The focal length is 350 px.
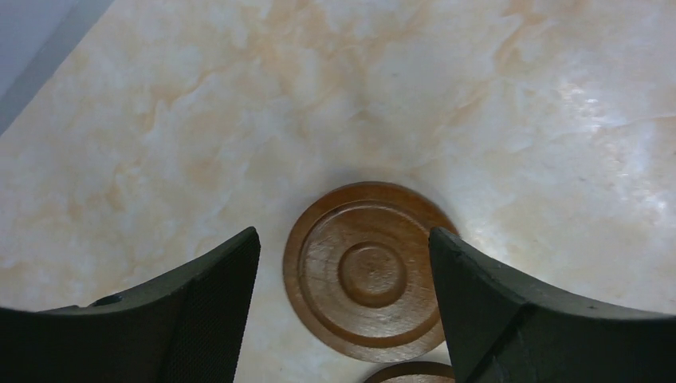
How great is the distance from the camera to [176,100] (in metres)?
0.217

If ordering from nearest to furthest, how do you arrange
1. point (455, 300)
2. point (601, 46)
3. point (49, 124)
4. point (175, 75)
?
1. point (455, 300)
2. point (601, 46)
3. point (175, 75)
4. point (49, 124)

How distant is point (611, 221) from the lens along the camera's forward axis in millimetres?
178

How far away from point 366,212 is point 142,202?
15.6cm

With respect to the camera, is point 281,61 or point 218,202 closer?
point 281,61

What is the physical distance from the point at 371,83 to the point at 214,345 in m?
0.150

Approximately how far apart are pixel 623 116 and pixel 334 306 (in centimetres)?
18.5

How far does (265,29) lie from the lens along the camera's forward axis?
0.198m

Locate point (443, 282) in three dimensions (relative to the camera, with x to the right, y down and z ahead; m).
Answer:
(0.037, 0.034, 0.128)

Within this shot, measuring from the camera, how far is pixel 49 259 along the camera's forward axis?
0.857 ft

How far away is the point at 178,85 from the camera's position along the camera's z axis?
0.704 ft

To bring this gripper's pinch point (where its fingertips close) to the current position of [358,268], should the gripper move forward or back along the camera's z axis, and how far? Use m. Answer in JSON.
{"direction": "forward", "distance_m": 0.055}

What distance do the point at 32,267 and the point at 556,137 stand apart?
14.77 inches

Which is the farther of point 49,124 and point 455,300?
point 49,124

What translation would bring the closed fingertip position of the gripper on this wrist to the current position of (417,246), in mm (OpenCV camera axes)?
(41, 11, 44)

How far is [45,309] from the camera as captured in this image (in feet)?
0.887

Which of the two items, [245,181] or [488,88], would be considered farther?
[245,181]

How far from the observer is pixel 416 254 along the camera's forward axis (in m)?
0.194

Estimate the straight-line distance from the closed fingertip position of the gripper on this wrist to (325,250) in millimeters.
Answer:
58

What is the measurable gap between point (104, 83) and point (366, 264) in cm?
20.7

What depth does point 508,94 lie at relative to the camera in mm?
178

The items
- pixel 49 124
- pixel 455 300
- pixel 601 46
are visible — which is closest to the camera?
pixel 455 300

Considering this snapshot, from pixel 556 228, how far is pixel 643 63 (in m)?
0.089

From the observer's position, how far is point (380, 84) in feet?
0.623

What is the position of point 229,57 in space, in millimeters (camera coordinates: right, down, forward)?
(-68, -80, 205)

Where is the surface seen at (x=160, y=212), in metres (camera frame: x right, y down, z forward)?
(-0.125, 0.014, 0.234)

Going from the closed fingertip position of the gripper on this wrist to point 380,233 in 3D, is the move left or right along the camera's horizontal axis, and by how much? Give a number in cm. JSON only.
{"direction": "right", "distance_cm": 2.1}
